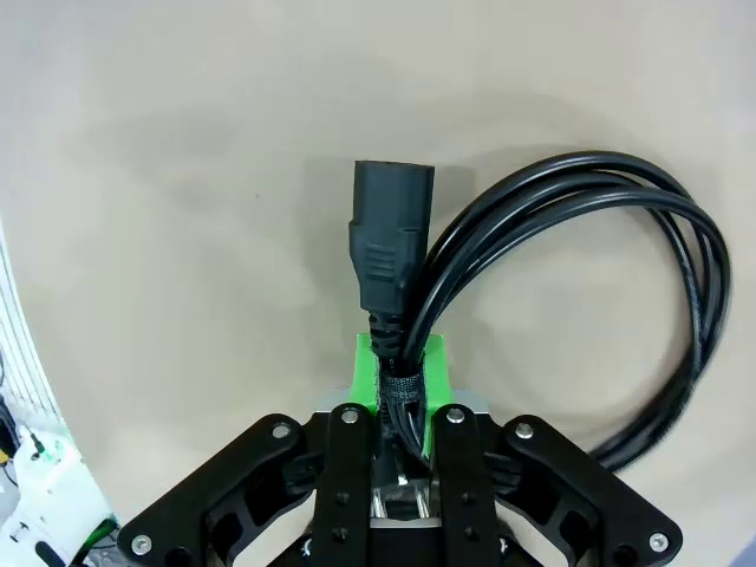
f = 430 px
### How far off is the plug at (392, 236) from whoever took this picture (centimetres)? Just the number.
11.6

